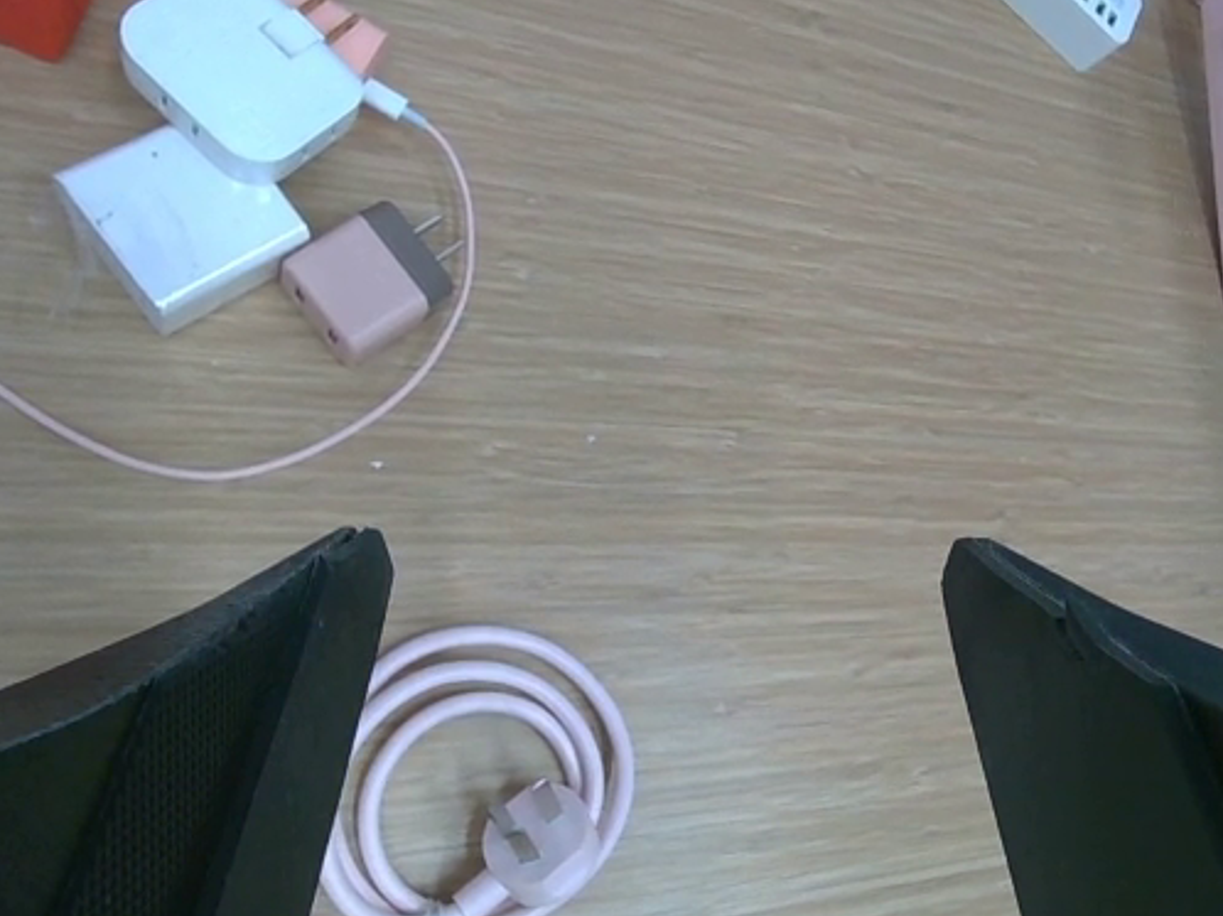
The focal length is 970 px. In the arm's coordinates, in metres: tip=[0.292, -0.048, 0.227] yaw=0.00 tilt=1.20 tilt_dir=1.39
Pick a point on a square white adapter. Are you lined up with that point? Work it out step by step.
Square white adapter: pixel (187, 236)
Where the gripper would land, going straight down: (417, 642)
Offset right in the picture ≈ -0.085 m
Offset up in the picture ≈ 0.122 m
Picture right, in the arm's axes = (cos(yaw), sin(yaw)) = (cos(0.00), sin(0.00)) = (1.000, 0.000)
Picture up, in the arm's axes = (-sin(yaw), cos(yaw)) = (0.000, 1.000)
Move = offset right × picture right + offset up × picture up = -0.085 × (1.000, 0.000) + 0.122 × (0.000, 1.000) = (-0.085, 0.122) m
New position = tip + move = (0.292, -0.048) + (-0.085, 0.122) = (0.207, 0.074) m
Length of the move = √((-0.085)² + 0.122²) = 0.149 m
Lined up (within 0.02 m)? 0.149 ≥ 0.02, so no
